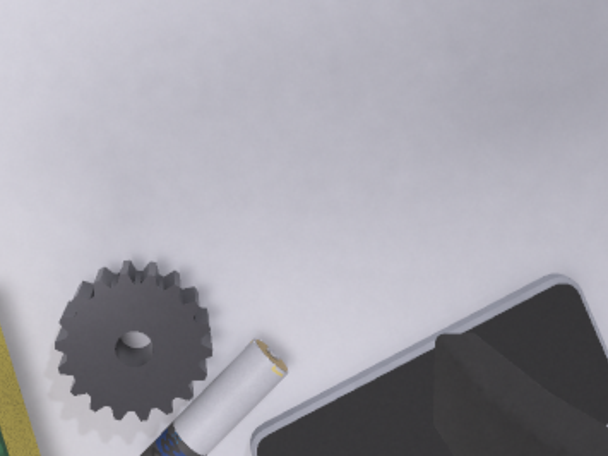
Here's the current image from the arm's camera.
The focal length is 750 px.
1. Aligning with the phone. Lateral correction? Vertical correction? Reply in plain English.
About 8.6 centimetres right and 8.9 centimetres down.
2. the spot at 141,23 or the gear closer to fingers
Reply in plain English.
Looks like the gear.
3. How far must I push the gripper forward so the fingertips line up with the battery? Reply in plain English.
It's 14.4 centimetres.
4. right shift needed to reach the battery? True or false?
True
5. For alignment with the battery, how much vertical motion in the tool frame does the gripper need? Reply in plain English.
Should be 7.2 centimetres down.
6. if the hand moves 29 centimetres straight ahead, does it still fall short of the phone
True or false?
False
